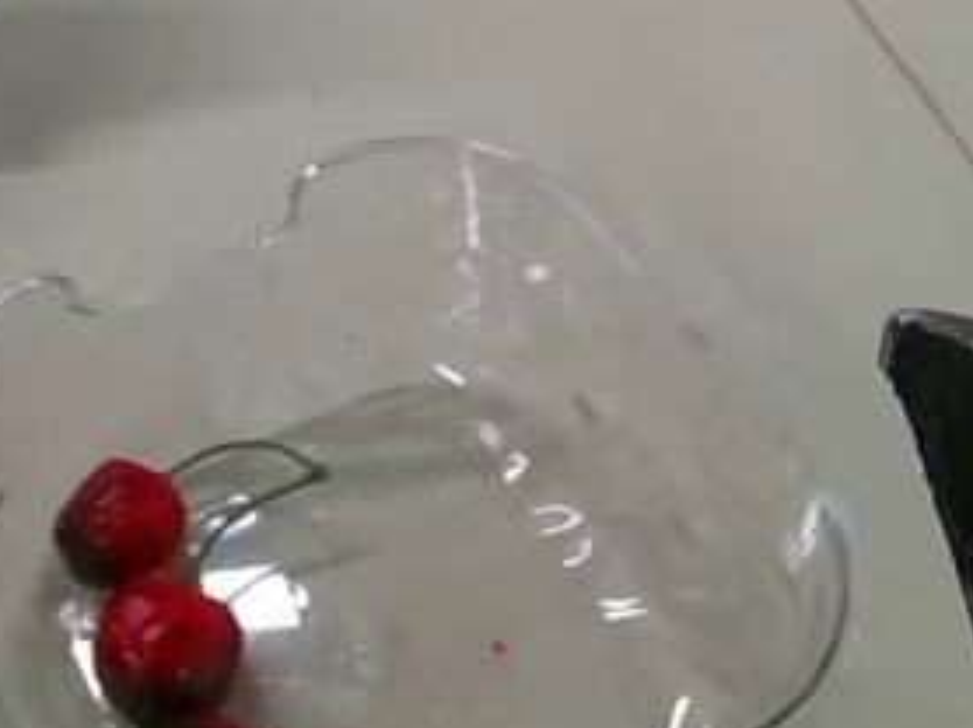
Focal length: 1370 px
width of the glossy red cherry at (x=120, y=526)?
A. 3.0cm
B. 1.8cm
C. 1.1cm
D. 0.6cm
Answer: A.
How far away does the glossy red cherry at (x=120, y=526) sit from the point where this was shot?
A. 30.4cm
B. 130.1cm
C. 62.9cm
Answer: A.
